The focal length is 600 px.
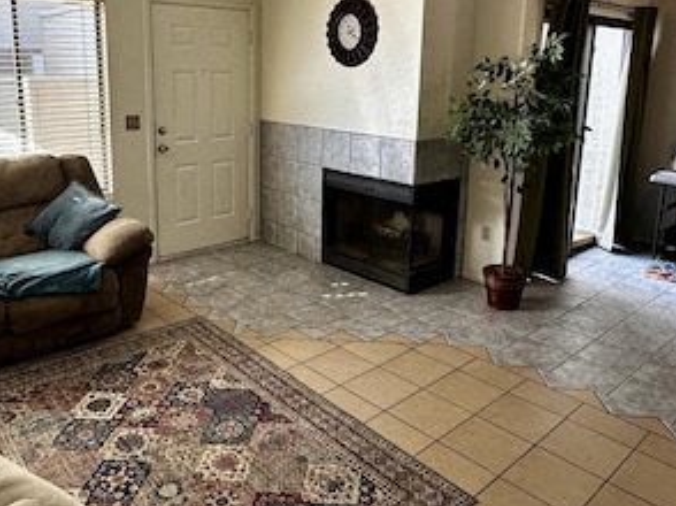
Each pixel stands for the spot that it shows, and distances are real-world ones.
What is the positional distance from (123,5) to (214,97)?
98 centimetres

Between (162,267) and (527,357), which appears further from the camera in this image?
(162,267)

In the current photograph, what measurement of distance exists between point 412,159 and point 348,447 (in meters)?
1.97

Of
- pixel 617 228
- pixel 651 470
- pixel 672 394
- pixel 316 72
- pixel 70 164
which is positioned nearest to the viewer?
pixel 651 470

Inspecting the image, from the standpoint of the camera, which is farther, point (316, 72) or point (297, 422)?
point (316, 72)

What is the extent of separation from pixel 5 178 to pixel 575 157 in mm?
3788

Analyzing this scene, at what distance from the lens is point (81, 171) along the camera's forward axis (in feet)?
12.1

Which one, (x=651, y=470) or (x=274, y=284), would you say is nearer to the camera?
(x=651, y=470)

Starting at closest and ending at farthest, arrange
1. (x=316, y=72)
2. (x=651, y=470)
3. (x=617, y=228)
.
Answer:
(x=651, y=470), (x=316, y=72), (x=617, y=228)

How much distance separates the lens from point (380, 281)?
4258 mm

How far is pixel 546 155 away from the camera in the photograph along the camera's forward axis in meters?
3.85

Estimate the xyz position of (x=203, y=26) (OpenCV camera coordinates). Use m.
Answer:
(-1.04, -1.75, 4.40)

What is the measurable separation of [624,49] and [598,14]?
62 cm

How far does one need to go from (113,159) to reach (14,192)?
2.88ft

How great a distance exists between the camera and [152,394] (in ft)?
9.32

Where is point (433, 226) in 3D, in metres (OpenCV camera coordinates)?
(0.65, -0.21, 4.28)

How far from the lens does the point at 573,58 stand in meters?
4.03

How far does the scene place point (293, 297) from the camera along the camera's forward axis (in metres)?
4.01

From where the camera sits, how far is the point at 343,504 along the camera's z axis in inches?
88.1

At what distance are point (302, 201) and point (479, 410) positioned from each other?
7.76ft

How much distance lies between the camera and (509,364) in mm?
3264

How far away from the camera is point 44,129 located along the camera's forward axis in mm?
3826

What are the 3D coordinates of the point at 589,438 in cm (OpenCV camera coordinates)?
(103, 74, 269)
